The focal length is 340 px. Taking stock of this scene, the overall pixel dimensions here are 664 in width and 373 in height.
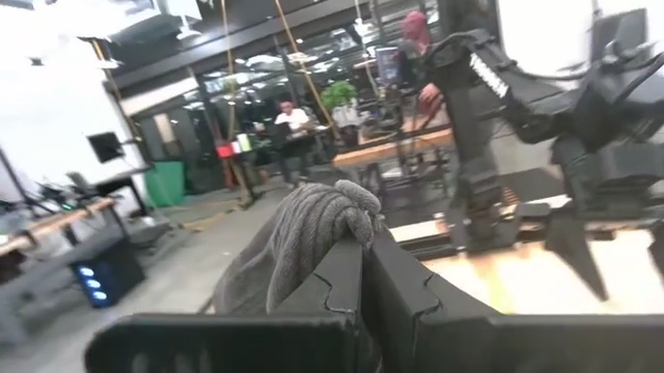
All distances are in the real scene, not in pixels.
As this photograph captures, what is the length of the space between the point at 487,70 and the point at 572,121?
0.176m

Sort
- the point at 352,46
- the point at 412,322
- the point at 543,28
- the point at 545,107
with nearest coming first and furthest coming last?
1. the point at 412,322
2. the point at 545,107
3. the point at 543,28
4. the point at 352,46

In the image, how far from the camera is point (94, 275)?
2.763 metres

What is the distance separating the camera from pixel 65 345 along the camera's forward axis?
2405mm

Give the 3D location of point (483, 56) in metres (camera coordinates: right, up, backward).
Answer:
(0.235, 0.210, -0.524)

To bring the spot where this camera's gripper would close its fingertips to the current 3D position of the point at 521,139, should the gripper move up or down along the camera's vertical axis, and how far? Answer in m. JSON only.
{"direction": "up", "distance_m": 0.087}

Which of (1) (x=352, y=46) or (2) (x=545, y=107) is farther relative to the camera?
(1) (x=352, y=46)

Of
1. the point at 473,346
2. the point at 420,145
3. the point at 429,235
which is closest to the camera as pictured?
the point at 473,346

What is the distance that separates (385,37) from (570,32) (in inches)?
79.76

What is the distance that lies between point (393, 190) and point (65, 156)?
366.6 centimetres

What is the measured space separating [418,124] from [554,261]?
1.508 metres

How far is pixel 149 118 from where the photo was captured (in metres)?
5.014

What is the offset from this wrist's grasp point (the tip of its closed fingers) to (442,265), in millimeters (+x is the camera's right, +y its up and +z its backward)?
(210, -135, -571)

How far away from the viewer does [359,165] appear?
194.1 cm

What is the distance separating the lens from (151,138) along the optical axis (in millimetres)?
5034

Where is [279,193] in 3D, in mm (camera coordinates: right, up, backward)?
(-774, -49, -4776)

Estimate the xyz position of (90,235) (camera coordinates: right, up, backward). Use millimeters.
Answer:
(-2387, -451, -3261)

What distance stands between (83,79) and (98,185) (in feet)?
5.561

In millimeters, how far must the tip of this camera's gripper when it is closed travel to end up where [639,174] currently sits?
329

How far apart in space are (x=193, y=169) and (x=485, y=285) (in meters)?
5.208

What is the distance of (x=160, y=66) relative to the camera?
4.832m

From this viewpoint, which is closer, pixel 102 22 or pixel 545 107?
pixel 545 107

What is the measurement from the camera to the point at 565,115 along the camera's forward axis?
1.267 ft

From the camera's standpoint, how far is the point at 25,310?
2798mm

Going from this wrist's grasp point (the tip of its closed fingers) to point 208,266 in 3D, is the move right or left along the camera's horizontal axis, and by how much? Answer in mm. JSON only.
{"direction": "left", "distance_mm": 1140}

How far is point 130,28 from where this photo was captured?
4263 millimetres

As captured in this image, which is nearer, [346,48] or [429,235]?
[429,235]
